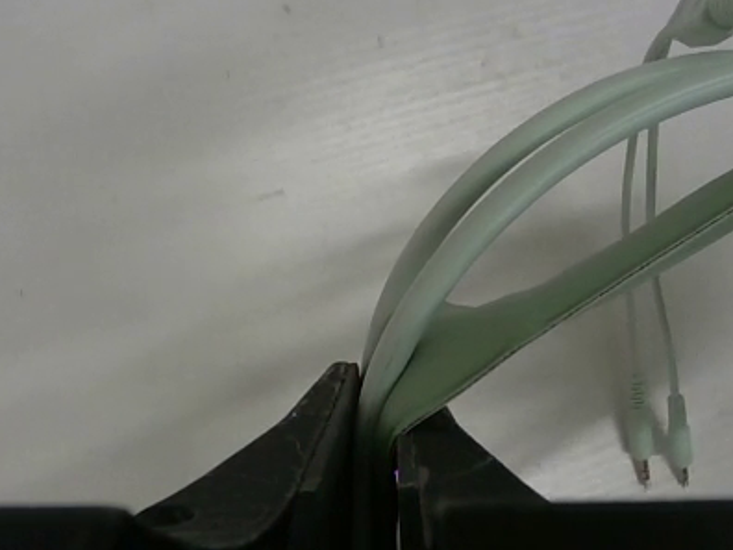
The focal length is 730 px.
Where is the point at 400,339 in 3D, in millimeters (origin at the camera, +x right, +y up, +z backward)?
(5, -10, -114)

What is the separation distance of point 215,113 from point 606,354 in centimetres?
17.0

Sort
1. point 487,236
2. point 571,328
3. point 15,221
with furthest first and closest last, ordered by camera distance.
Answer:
point 571,328 → point 15,221 → point 487,236

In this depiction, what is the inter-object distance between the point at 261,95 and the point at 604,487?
0.645 feet

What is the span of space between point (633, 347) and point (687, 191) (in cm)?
6.5

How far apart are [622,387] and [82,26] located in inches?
9.20

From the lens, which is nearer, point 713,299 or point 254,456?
point 254,456

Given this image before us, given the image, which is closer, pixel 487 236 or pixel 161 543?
pixel 161 543

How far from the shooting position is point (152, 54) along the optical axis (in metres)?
0.252

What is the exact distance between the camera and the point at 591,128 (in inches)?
4.58

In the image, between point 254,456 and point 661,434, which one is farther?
point 661,434

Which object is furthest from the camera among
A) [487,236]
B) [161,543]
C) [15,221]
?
[15,221]

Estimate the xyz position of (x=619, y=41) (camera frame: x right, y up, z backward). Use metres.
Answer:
(0.097, 0.089, -0.274)

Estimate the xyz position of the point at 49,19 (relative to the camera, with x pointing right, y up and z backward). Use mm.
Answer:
(-104, 84, -247)

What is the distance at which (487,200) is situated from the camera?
4.64 inches

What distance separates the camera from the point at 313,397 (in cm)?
12.2

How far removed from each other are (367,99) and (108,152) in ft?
0.296

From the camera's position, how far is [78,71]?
9.79 inches

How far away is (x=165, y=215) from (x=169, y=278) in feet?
0.070

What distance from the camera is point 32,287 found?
0.814 feet

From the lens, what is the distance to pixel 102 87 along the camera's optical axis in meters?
0.250

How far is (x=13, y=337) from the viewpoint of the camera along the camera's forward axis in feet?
0.812

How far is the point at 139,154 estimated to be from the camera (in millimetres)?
252
